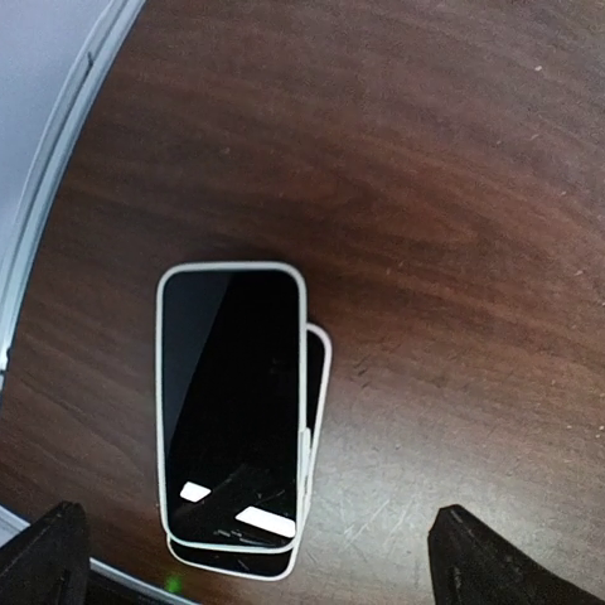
Distance of the phone seen at x=232, y=318 from the lens, in cm?
20.8
Whether the phone seen at x=232, y=318 is to the gripper's right. True or false?
False.
